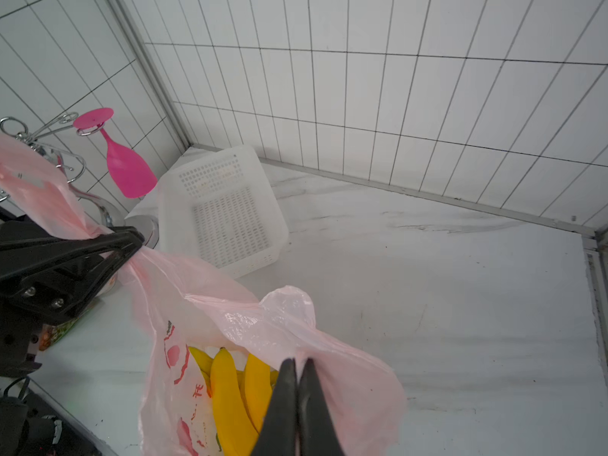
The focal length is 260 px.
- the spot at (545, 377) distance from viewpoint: 43.4 cm
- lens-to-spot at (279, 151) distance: 79.2 cm
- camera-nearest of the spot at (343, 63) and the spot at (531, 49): the spot at (531, 49)
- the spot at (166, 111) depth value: 86.3 cm
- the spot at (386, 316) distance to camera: 51.3 cm
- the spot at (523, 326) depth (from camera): 48.1 cm
